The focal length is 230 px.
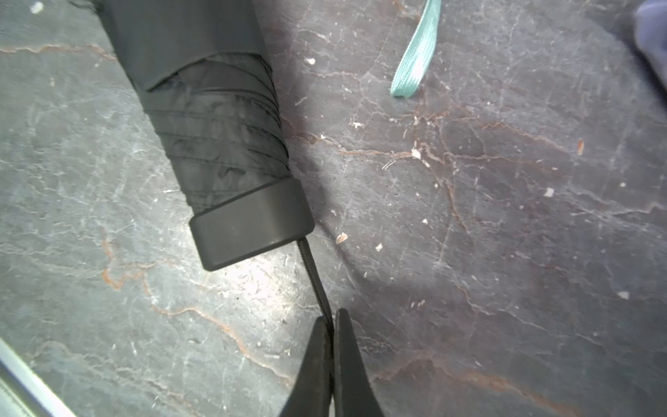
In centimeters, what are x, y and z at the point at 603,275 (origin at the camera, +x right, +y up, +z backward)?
(12.8, -3.1, -10.8)

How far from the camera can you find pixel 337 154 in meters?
0.121

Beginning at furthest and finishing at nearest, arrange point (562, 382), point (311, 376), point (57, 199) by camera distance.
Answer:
point (57, 199) → point (562, 382) → point (311, 376)

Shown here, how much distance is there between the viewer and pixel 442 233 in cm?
11.5

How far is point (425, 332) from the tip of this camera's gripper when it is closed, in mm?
50

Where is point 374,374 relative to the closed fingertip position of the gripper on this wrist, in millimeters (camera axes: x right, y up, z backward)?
(22, -28, -19)

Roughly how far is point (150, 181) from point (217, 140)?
0.061m

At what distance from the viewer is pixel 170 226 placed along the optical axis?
12.7 centimetres

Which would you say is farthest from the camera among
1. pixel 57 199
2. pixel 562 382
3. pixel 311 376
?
pixel 57 199

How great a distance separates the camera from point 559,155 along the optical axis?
0.369ft

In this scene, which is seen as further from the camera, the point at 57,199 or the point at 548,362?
the point at 57,199

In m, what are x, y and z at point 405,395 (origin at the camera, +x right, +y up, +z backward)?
(0.037, -0.087, -0.113)

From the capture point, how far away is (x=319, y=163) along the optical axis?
4.79 inches

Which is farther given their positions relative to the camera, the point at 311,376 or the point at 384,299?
the point at 384,299

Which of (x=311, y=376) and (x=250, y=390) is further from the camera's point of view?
(x=250, y=390)

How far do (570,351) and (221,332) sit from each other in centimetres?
16.8

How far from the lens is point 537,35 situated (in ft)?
0.381

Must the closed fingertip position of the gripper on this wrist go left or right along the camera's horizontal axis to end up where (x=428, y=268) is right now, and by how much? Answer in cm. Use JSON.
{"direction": "right", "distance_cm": 4.8}

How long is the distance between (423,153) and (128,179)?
0.527ft

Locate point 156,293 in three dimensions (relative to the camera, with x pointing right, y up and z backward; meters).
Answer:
(-0.093, -0.046, -0.126)

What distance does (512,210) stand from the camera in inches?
4.45

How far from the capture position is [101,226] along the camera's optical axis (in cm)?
13.0

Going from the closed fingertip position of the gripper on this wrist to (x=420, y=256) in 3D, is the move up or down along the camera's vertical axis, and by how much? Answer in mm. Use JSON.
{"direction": "up", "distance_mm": 26}

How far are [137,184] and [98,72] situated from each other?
6.7 cm

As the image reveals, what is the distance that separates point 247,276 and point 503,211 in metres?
0.131

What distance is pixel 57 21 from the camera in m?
0.139

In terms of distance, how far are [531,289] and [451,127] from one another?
0.082m
